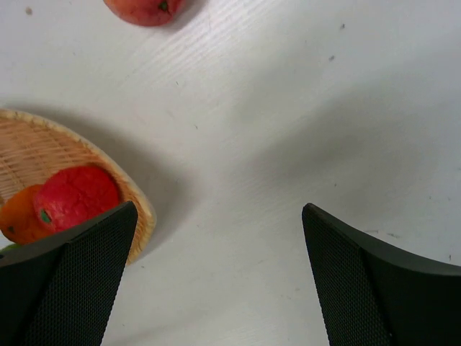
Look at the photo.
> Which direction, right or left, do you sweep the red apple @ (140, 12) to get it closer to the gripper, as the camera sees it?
right
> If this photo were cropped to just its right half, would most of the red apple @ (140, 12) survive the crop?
no
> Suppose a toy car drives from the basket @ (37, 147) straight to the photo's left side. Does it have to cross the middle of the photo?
no
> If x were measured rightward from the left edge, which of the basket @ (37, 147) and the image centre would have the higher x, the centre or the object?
the centre
